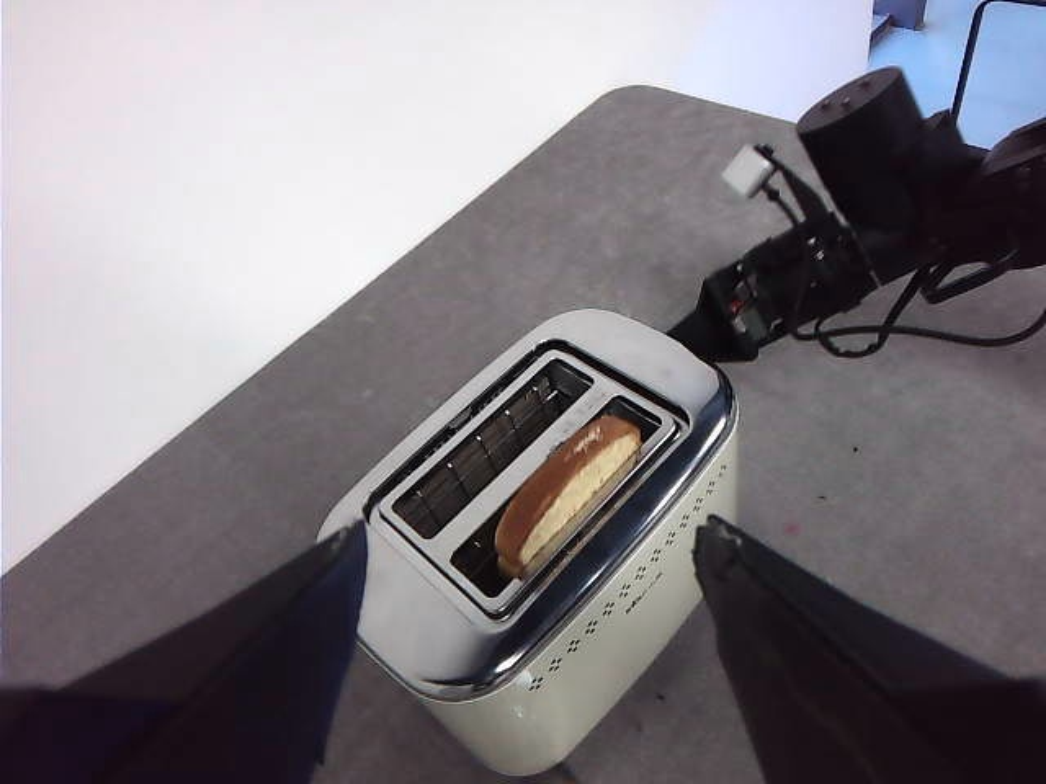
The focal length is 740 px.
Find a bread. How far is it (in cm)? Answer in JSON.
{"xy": [597, 456], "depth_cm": 39.6}
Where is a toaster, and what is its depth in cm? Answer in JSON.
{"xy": [517, 662], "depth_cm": 35.8}
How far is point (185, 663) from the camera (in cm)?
8.3
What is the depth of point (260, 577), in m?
0.626
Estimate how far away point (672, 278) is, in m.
0.752
